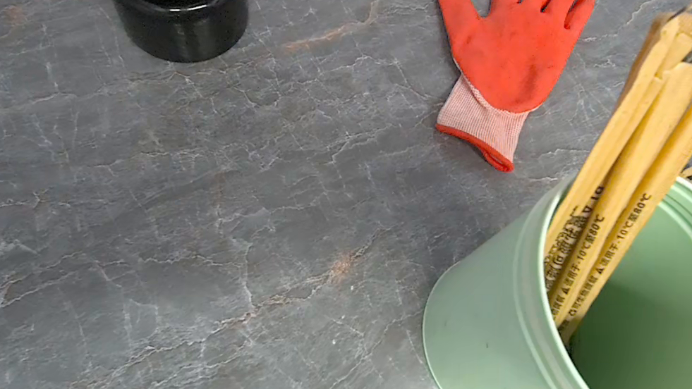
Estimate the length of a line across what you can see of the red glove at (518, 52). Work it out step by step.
True size ≈ 11.1 cm
Opposite edges: (442, 14), (560, 73)
Apparent size = √((560 - 442)² + (73 - 14)²) = 132 px
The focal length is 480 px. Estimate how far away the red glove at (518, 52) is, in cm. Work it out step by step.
Depth = focal length × true size / apparent size = 480 × 11.1 / 132 = 40.4 cm
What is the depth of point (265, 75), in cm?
35.9
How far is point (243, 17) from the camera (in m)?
0.351
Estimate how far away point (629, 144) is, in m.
0.184
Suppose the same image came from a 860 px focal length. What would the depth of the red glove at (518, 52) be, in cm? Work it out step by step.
Depth = focal length × true size / apparent size = 860 × 11.1 / 132 = 72.3 cm
